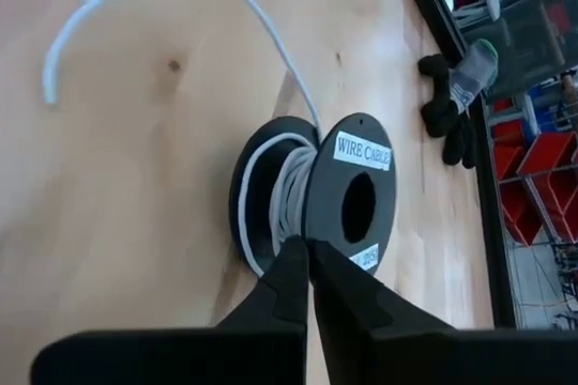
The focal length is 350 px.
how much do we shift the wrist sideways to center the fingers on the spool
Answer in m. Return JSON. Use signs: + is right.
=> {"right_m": 0.018}
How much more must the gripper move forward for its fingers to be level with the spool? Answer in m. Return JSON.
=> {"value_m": 0.018}
